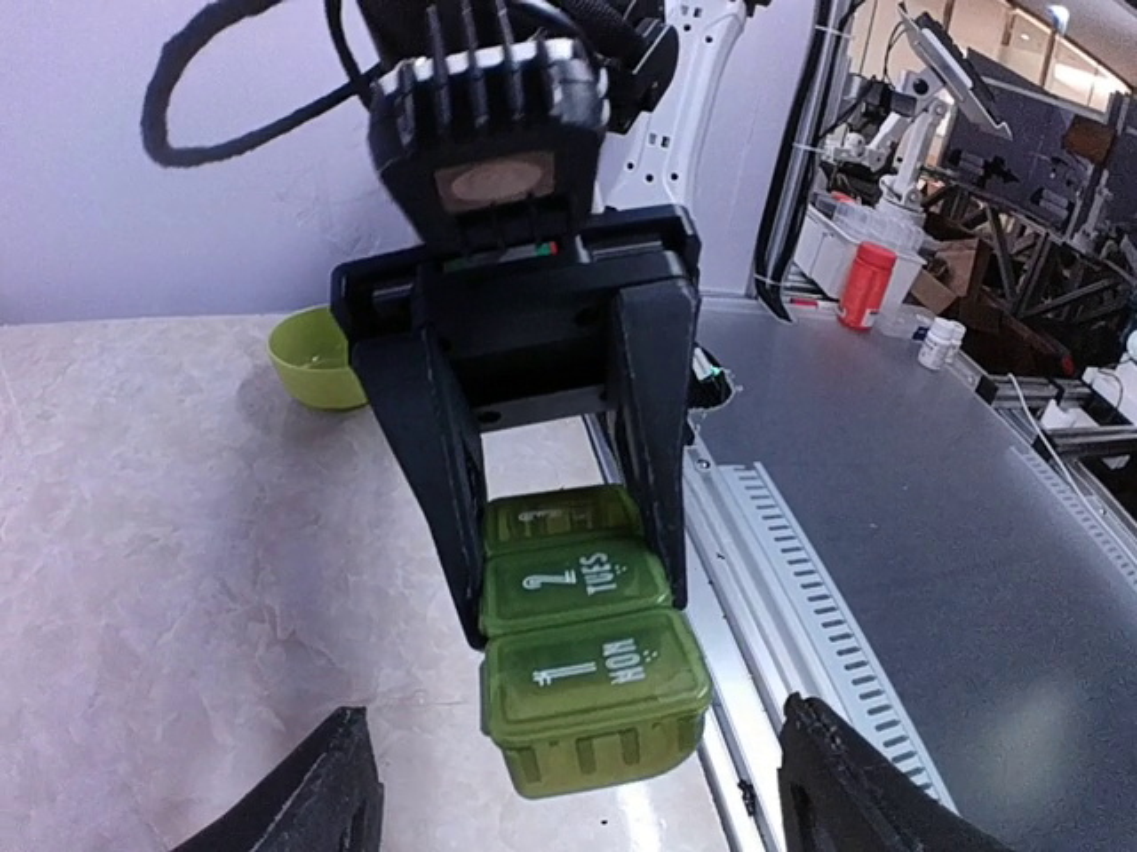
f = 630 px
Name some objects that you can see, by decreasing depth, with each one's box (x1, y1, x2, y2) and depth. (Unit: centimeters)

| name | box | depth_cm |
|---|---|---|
| red bottle | [839, 243, 897, 330] | 71.7 |
| small white bottle | [918, 318, 954, 371] | 68.5 |
| green bowl | [268, 307, 366, 410] | 48.9 |

